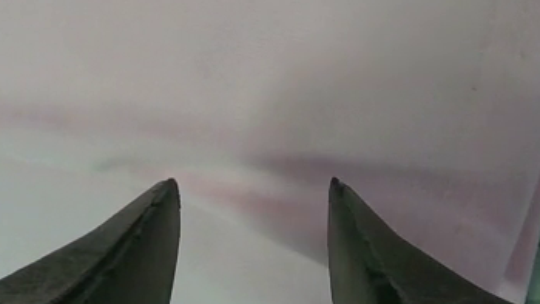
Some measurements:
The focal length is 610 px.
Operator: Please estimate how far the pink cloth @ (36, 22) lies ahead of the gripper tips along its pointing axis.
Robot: 6.7 centimetres
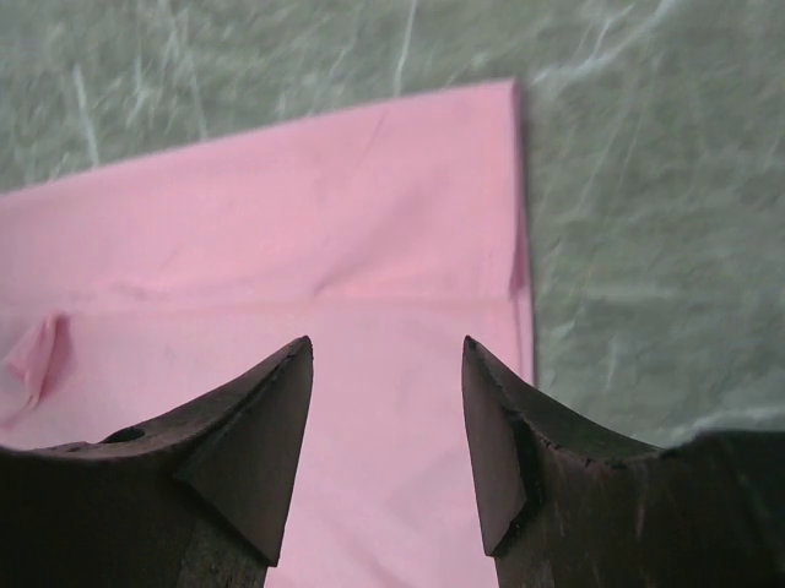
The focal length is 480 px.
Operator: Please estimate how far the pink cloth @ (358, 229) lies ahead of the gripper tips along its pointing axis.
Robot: 12.8 centimetres
